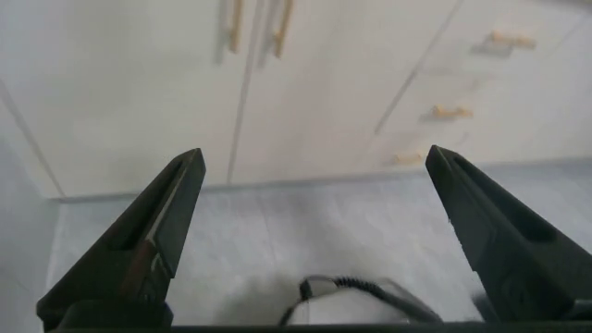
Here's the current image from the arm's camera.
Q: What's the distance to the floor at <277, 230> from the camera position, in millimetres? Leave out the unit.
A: 935
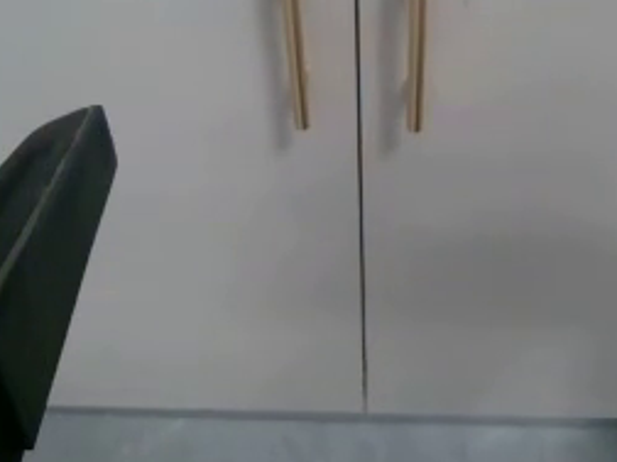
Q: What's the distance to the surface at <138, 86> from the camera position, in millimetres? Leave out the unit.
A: 567
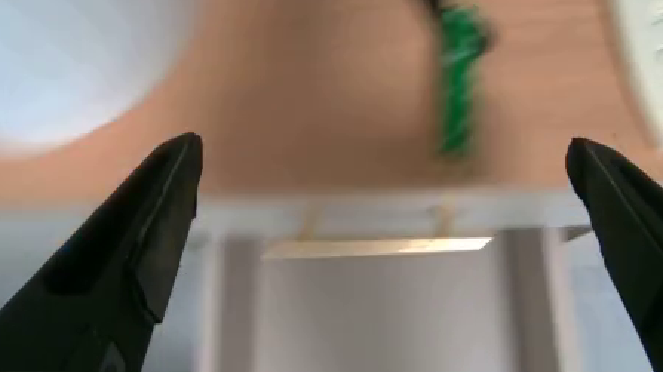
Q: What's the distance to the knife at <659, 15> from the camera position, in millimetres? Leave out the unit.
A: 224
